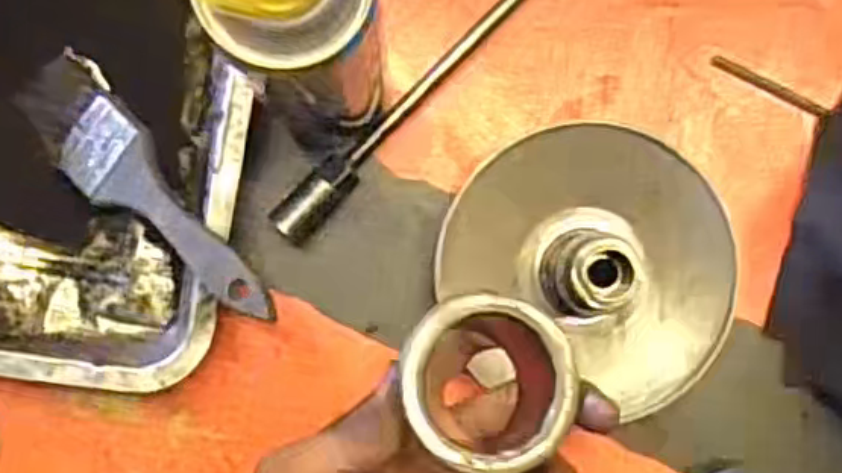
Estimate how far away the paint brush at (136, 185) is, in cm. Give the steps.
Opposite edges: (57, 56), (272, 322)
Actual size parallel to the image plane ~ 17.5 cm
Size in pixels = sqrt((272 - 57)**2 + (322 - 56)**2) = 342 px
Focal length ~ 920 px
Depth = focal length * actual size / size in pixels = 920 * 17.5 / 342 = 47.1 cm
